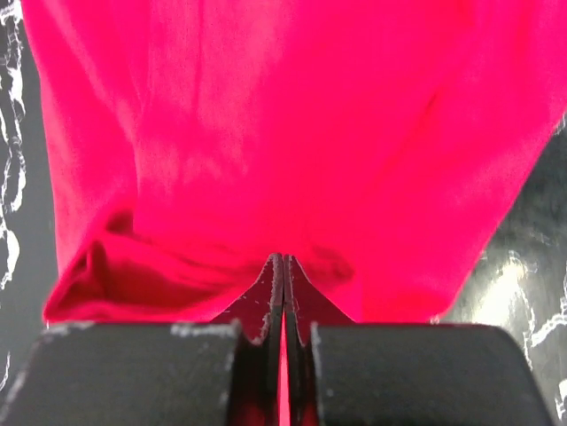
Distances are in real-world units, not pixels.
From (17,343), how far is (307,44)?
0.857 ft

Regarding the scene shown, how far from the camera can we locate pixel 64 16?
16.7cm

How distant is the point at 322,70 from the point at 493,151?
0.263 feet

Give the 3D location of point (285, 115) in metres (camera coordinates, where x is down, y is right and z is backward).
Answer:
(-0.046, -0.001, -0.159)

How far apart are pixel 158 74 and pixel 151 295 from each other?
11.4 centimetres

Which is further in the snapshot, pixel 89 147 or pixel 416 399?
pixel 89 147

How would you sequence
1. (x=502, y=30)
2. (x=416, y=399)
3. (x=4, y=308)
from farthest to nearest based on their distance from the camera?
(x=4, y=308), (x=502, y=30), (x=416, y=399)

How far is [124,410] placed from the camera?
2.9 cm

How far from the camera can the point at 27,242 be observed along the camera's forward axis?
21.2cm

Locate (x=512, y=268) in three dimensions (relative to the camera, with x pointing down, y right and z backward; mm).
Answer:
(24, 104, -159)

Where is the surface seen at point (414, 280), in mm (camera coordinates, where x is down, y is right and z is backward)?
(29, 59, -160)

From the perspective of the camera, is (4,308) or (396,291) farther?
(4,308)

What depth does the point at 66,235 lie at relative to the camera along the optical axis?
0.195m

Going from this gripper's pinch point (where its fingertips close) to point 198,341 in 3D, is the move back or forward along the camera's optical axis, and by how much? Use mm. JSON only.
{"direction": "back", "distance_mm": 116}

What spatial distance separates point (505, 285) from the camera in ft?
0.527

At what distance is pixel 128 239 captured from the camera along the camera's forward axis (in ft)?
0.596

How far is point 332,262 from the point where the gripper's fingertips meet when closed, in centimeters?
2.9

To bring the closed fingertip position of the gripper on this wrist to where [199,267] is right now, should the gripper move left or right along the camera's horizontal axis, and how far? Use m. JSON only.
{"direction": "left", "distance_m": 0.043}

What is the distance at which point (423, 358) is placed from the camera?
32mm

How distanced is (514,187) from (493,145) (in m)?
0.020

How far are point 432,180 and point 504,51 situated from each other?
0.188 ft

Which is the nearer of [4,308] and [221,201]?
[221,201]

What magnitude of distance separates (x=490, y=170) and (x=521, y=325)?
0.077m

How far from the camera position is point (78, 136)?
17.9 centimetres

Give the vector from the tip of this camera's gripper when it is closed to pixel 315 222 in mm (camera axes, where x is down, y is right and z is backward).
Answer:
(-17, 15, -16)

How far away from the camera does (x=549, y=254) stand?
15.4 centimetres

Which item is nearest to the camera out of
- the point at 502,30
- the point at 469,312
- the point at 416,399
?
the point at 416,399
